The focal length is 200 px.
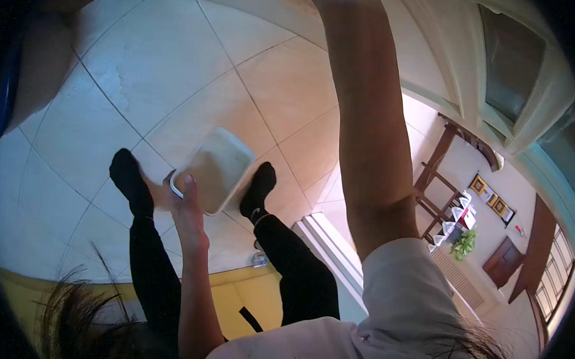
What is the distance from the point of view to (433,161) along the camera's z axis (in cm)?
171.2

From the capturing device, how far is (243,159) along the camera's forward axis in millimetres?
349

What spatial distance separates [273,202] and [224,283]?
1.822ft

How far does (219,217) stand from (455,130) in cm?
233.2

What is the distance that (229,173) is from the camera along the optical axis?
1.120 ft

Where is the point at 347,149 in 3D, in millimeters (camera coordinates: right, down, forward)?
(56, -28, 180)

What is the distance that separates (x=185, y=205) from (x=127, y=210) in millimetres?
402

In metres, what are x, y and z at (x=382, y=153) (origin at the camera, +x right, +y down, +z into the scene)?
(0.085, -0.023, 0.162)

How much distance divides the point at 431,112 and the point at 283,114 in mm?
1291

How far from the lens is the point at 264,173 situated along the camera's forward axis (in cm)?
72.6

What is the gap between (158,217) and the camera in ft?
1.65

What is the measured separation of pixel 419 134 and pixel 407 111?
1.382 ft

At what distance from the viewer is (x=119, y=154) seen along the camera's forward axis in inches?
16.73

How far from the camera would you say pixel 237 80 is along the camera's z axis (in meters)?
0.49

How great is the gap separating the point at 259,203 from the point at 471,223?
1754 millimetres

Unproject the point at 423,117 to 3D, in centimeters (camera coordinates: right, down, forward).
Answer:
(101.5, -47.1, 117.6)

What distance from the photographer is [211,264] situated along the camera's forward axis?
3.159 feet

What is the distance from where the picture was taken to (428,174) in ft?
5.89
